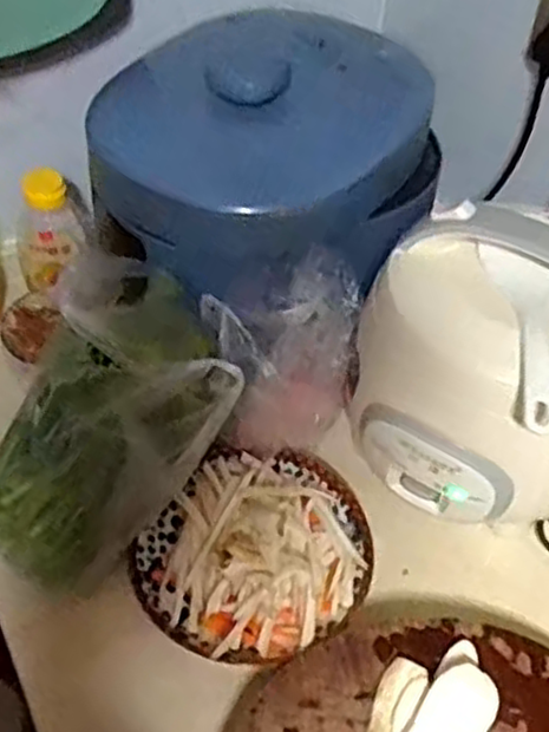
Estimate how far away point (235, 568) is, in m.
0.62
